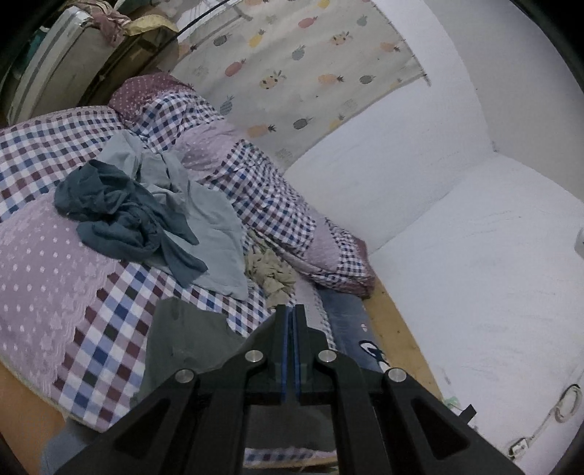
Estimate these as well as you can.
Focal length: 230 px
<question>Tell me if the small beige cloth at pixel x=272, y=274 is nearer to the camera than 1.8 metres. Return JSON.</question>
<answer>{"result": true}</answer>
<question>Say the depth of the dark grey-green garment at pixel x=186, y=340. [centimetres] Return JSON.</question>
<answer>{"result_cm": 39.5}</answer>
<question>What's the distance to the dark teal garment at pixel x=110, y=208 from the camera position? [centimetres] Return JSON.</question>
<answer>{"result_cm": 34.2}</answer>
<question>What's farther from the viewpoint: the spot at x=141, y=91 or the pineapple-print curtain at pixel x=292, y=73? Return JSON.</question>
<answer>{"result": "pineapple-print curtain at pixel x=292, y=73"}</answer>
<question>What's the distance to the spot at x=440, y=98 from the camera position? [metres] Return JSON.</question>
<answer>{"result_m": 1.179}</answer>
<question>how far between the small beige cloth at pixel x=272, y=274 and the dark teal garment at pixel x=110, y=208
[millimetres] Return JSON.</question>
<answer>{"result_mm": 620}</answer>
